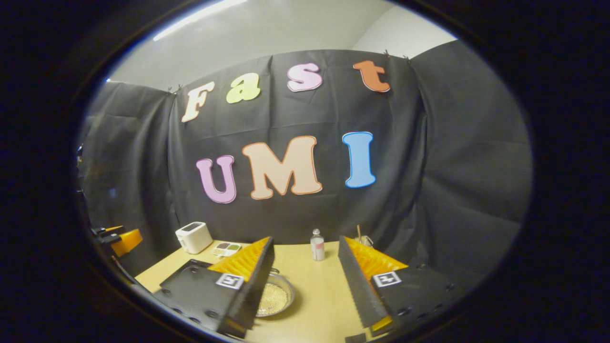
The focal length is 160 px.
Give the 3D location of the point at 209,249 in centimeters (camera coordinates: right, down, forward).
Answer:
(-57.1, 49.6, 66.7)

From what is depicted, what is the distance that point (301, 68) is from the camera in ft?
2.034

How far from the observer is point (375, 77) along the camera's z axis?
571mm

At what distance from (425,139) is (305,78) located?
70.8cm

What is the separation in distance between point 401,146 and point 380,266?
717mm

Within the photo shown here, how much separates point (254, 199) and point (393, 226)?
2.577 ft

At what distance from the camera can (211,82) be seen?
679 millimetres

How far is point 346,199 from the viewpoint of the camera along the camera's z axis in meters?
0.713

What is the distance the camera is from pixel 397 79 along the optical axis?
54.9cm

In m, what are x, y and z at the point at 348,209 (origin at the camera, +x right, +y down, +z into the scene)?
(0.211, 0.192, 0.725)

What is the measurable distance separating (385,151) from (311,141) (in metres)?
0.357

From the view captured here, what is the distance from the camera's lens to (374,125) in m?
0.630

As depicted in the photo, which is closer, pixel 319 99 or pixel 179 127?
pixel 319 99

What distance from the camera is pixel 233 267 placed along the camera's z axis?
78mm

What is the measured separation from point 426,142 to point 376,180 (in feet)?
1.222

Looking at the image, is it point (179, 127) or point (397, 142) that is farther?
point (179, 127)

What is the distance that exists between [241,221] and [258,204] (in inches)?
6.59

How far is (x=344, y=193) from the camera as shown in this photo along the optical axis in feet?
2.317

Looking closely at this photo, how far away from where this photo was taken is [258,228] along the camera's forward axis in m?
0.744

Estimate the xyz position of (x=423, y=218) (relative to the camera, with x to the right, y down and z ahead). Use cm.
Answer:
(66.8, 27.6, 64.1)

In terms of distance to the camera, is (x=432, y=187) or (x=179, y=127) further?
(x=179, y=127)
